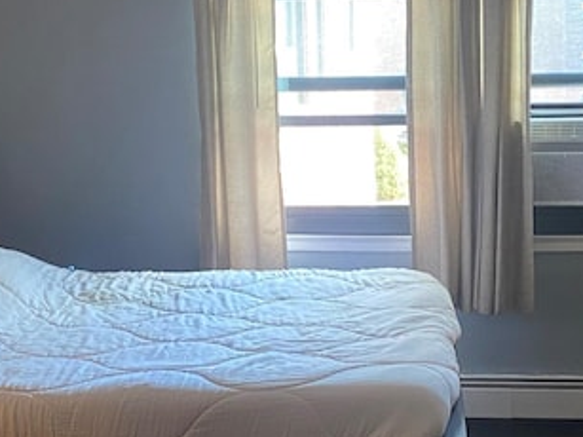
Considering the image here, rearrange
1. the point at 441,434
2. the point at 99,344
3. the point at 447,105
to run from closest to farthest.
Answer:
the point at 441,434 → the point at 99,344 → the point at 447,105

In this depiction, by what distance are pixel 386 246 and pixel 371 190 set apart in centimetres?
23

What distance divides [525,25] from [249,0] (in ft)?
3.44

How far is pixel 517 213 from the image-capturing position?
15.3 feet

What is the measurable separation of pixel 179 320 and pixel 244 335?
298 millimetres

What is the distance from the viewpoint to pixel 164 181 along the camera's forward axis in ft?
16.1

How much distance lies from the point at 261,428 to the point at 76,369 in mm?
574

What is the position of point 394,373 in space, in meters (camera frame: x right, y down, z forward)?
(0.26, 0.39, 3.10)

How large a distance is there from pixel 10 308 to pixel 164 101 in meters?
1.30

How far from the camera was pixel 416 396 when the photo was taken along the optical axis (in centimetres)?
300

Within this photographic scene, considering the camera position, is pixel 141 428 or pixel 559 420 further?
pixel 559 420

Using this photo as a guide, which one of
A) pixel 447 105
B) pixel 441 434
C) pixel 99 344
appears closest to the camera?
pixel 441 434

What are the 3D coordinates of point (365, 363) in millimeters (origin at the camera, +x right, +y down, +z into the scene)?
(194, 380, 3206)

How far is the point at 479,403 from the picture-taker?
4.89 metres

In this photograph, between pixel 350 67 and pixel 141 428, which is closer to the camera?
pixel 141 428

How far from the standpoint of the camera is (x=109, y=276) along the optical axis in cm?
441

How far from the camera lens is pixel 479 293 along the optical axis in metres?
4.69

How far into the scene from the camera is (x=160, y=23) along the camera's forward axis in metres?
4.82

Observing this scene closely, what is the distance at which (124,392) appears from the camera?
307cm

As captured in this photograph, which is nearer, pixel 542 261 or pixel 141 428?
pixel 141 428

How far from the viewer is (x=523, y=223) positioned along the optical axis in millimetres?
4662

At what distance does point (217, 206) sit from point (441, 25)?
110 centimetres

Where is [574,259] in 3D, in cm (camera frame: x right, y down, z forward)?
(112, 16, 481)
